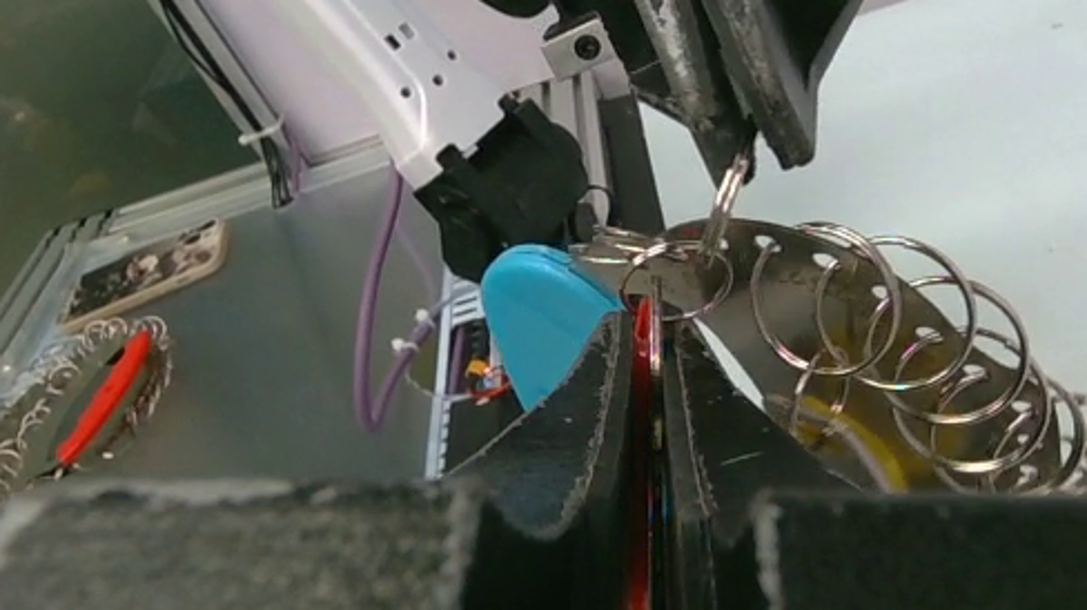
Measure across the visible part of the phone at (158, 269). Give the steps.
Actual size ~ 14.9 cm
Opposite edges: (63, 310), (226, 240)
Apparent size = sqrt((226 - 63)**2 + (310 - 240)**2) = 177 px
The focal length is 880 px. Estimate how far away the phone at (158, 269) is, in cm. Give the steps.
Distance from the camera = focal length * actual size / apparent size = 880 * 14.9 / 177 = 74.1 cm
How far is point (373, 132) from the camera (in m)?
0.802
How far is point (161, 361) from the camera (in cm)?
63.6
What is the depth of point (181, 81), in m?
0.861
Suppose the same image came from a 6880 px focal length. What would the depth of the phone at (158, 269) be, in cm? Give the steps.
Distance from the camera = focal length * actual size / apparent size = 6880 * 14.9 / 177 = 579.2 cm
